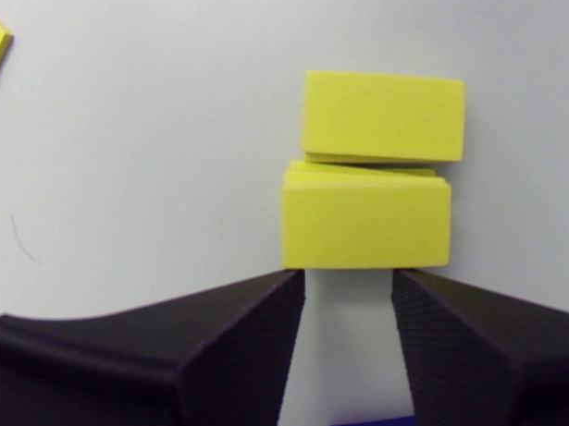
Q1. Any idea how wide the yellow domino brick at (377, 118) is?
[1] 2 centimeters
[2] 1 centimeter
A1. 1

Q2. What is the length of the yellow domino brick at (377, 118) at its widest or tallest, whichever is longer?
[1] 4 centimeters
[2] 2 centimeters
A2. 1

Q3. I want to know how far the yellow domino brick at (377, 118) is from the camera.
[1] 11 centimeters
[2] 8 centimeters
A3. 1

